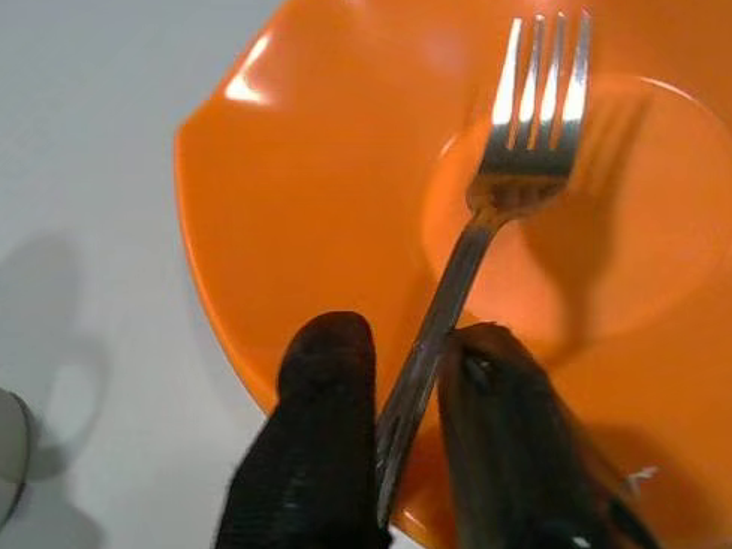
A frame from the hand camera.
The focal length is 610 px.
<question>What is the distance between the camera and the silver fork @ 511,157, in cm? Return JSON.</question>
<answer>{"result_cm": 17.5}</answer>
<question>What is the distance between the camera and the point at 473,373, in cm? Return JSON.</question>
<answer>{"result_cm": 8.2}</answer>
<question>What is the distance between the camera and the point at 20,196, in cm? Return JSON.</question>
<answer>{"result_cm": 32.2}</answer>
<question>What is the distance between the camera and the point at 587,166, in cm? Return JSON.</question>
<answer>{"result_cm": 16.7}</answer>
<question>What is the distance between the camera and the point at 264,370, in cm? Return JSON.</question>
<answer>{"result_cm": 13.5}</answer>
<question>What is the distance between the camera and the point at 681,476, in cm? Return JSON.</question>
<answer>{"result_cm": 9.9}</answer>
